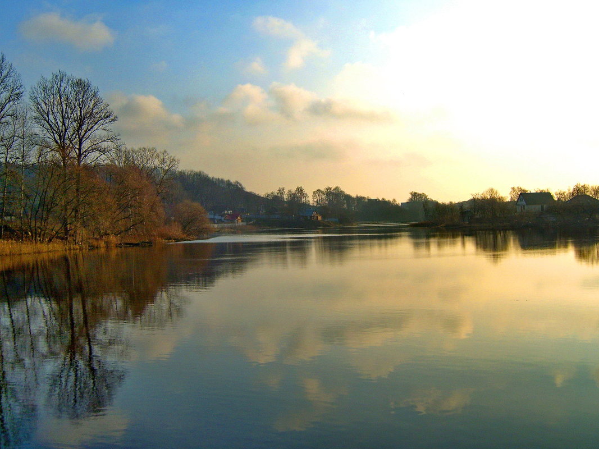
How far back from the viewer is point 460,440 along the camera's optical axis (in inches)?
173

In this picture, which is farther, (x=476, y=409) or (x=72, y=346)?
(x=72, y=346)

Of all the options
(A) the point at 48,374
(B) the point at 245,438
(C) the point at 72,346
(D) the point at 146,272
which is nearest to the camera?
(B) the point at 245,438

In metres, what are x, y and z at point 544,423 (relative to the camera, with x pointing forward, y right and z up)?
(4.69, 2.36, -1.92)

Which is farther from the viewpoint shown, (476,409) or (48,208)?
(48,208)

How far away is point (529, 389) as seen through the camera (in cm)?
553

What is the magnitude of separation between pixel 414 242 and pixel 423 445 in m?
32.4

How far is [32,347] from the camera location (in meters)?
7.89

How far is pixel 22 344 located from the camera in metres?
8.05

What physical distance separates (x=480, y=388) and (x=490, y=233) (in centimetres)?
4540

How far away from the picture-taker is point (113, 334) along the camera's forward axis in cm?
852

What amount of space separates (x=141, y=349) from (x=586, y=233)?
43513mm

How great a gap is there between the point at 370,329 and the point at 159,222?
1523 inches

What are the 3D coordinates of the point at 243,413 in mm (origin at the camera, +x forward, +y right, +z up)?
(5037, -579, -1954)

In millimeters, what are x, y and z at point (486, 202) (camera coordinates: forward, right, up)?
(63901, 24502, 2826)

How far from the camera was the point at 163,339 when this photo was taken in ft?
26.6

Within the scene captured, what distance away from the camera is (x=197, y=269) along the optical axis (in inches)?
764

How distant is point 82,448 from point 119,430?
0.40m

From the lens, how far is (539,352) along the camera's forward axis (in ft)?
22.6

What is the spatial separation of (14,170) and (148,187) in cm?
1500

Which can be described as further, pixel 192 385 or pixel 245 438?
pixel 192 385

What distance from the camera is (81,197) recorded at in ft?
105

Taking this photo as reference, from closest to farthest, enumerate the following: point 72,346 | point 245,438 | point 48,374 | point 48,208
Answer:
point 245,438, point 48,374, point 72,346, point 48,208
